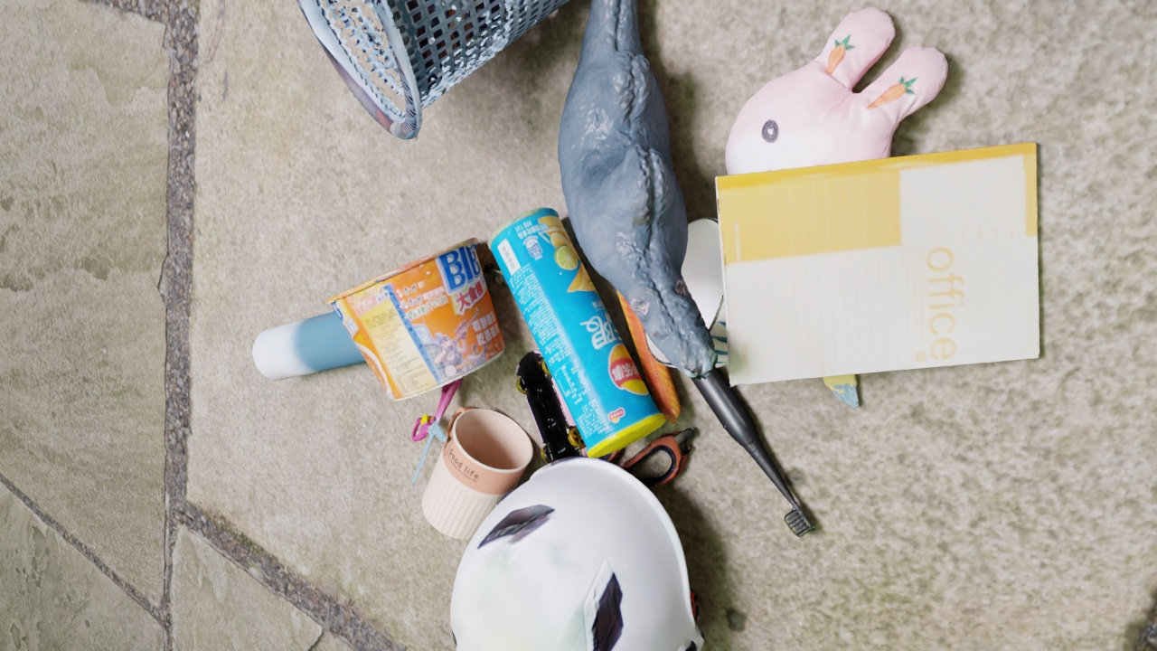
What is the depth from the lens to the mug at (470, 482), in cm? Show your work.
Opposite edges: (501, 413), (453, 538)
Real span parallel to the image plane ≈ 13.5 cm
Apparent span = √((501 - 453)² + (538 - 413)²) = 134 px
Focal length ≈ 830 px
Distance = focal length · real span / apparent span = 830 · 13.5 / 134 = 83.6 cm
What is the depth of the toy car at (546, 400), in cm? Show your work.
Opposite edges: (525, 354), (567, 457)
Real span parallel to the image plane ≈ 10.5 cm
Apparent span = √((567 - 525)² + (457 - 354)²) = 111 px
Distance = focal length · real span / apparent span = 830 · 10.5 / 111 = 78.5 cm
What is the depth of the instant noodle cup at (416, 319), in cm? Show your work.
Opposite edges: (332, 305), (477, 242)
Real span parallel to the image plane ≈ 14.9 cm
Apparent span = √((477 - 332)² + (305 - 242)²) = 158 px
Distance = focal length · real span / apparent span = 830 · 14.9 / 158 = 78.3 cm
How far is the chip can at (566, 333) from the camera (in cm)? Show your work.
Opposite edges: (514, 220), (629, 443)
Real span parallel to the image plane ≈ 21.5 cm
Apparent span = √((629 - 514)² + (443 - 220)²) = 251 px
Distance = focal length · real span / apparent span = 830 · 21.5 / 251 = 71.1 cm
